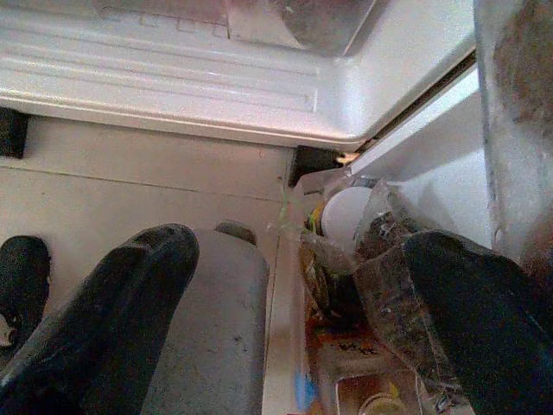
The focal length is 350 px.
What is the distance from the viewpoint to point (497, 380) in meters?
0.068

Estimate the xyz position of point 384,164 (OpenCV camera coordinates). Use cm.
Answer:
(10.6, -3.8, 34.5)

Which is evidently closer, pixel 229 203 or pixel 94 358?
pixel 94 358

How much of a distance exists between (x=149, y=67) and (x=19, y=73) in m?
0.152

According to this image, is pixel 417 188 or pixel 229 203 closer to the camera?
pixel 417 188

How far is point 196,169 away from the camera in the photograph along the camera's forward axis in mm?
554

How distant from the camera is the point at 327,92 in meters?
0.476

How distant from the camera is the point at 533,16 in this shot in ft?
0.268

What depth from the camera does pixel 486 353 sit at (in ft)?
0.231

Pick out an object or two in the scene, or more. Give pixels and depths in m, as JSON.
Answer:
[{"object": "tiled floor", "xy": [148, 181], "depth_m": 0.549}]

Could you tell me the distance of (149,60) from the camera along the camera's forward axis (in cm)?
45.3

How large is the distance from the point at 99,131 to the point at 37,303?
0.891ft

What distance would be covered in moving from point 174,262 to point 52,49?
0.478 meters

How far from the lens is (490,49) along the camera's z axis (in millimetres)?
94

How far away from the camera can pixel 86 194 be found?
54.1 centimetres

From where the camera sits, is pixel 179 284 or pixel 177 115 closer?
pixel 179 284

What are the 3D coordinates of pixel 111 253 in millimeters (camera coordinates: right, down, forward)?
(-35, 11, 74)

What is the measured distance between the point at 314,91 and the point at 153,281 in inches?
17.38
